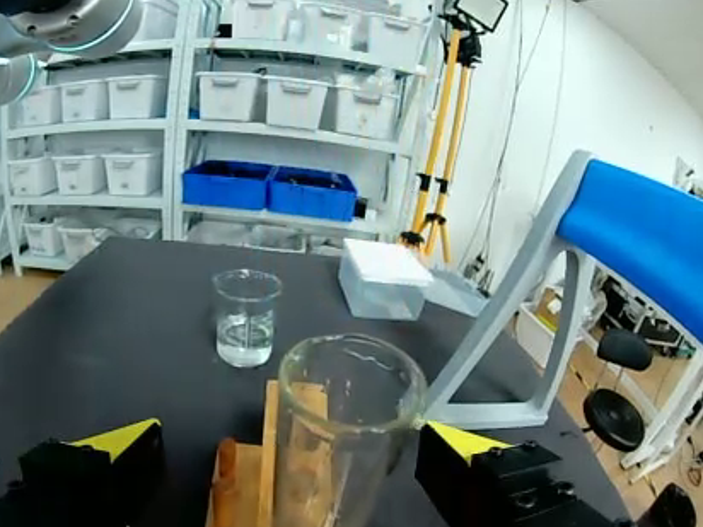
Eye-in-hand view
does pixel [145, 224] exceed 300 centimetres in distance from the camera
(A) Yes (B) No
B
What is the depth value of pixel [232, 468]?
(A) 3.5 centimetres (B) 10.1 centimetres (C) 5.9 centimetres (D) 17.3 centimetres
D
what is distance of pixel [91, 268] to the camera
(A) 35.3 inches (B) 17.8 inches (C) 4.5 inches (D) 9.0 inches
B
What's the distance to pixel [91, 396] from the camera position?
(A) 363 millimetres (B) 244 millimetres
B
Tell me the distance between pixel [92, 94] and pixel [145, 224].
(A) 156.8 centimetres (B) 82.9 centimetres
B
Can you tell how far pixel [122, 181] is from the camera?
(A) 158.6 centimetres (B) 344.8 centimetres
A
